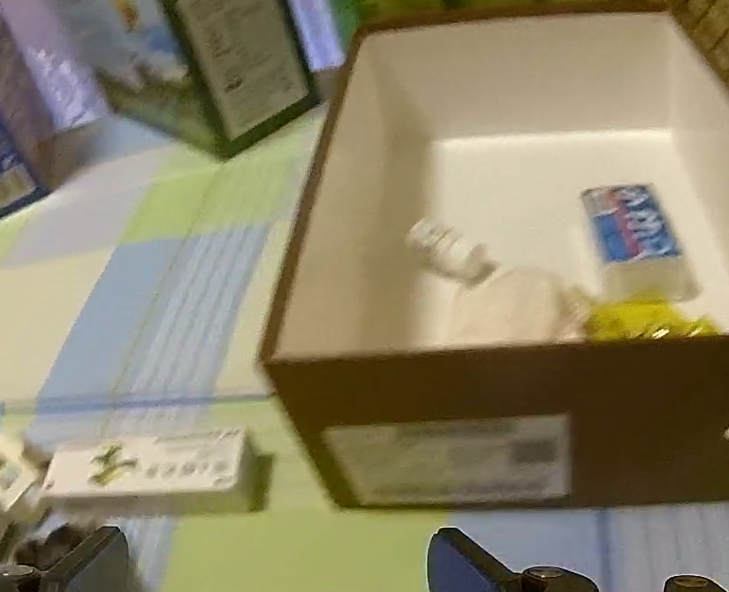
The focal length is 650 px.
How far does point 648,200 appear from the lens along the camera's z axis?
1.325 feet

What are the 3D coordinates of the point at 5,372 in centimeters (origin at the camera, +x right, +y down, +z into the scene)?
(-28.4, 5.5, 46.9)

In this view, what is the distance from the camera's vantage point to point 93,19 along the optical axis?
0.630 meters

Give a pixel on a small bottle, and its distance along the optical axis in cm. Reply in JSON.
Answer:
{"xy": [449, 248], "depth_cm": 42.3}

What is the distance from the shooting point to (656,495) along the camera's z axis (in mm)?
285

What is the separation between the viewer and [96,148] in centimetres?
72.4

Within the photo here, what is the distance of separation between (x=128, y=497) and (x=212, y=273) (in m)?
0.207

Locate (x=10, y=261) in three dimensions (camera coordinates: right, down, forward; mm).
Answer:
(-346, -43, 589)

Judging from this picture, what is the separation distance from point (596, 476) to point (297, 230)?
0.179 meters

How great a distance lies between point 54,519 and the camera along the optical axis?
1.163 feet

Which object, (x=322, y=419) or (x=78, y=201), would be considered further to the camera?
(x=78, y=201)

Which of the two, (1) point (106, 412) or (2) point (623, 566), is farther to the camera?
(1) point (106, 412)

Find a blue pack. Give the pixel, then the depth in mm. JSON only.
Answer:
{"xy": [634, 231], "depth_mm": 384}

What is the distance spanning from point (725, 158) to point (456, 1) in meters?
0.259

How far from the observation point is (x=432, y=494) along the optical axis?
30.4cm

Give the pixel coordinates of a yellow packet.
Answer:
(648, 323)

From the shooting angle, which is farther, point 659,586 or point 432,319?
point 432,319

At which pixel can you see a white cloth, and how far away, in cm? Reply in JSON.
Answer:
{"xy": [511, 306], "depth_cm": 34.9}

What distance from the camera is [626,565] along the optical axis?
10.78 inches

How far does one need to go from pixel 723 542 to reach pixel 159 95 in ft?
2.004

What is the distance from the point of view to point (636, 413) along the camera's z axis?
0.244m
